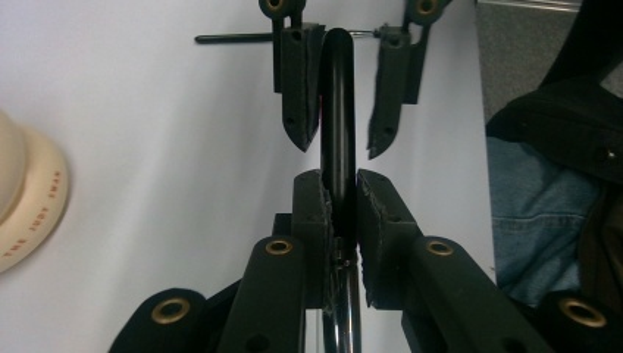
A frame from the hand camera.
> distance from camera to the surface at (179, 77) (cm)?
Maybe 24.6 cm.
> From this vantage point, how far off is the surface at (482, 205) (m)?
0.203 m, roughly.
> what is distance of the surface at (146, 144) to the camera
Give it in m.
Around 0.224 m.
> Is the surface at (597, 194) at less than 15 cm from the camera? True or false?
false
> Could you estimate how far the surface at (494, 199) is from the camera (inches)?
The surface at (494, 199) sits about 11.6 in away.
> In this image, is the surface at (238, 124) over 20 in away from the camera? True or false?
false
